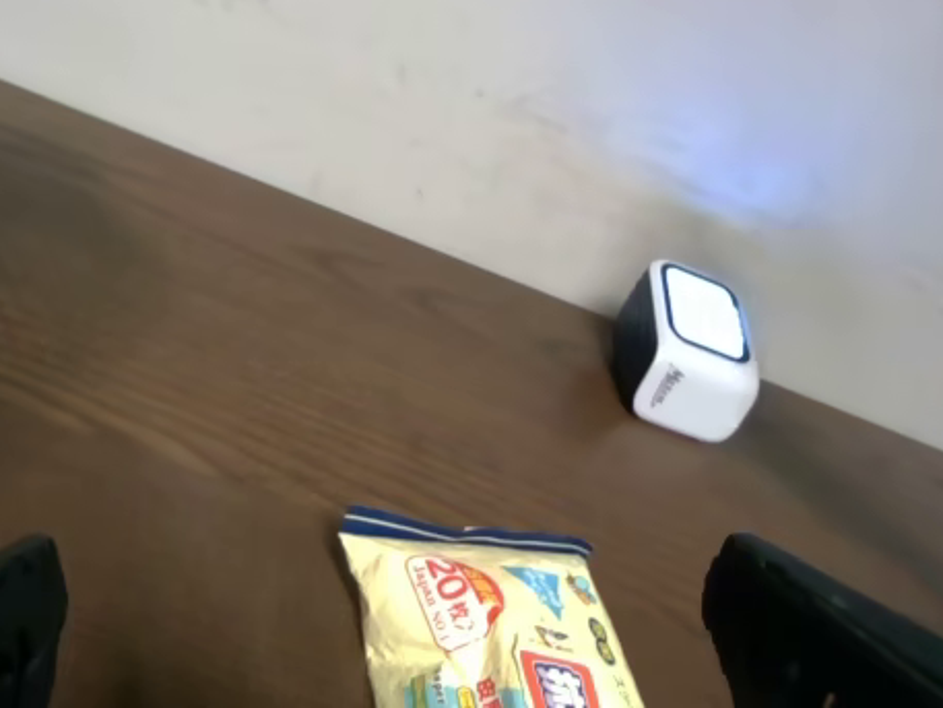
Starting from the current fingertip position, how should the arm move in the gripper frame to reach the yellow snack bag located at column 485, row 626? -> Travel 0.043 metres right, 0.139 metres down and 0.110 metres forward.
